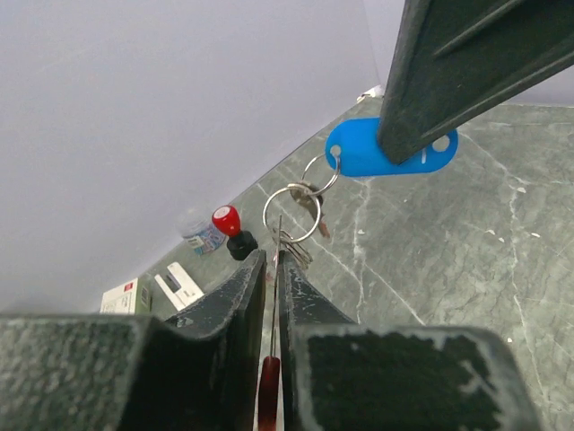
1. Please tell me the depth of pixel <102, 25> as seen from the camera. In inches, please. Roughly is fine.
17
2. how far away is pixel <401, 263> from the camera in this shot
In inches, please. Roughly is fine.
16
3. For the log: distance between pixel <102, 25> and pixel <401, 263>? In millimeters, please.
472
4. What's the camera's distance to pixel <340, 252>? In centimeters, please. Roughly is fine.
44
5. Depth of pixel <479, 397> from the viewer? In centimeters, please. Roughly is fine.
3
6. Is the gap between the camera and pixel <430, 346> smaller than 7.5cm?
yes
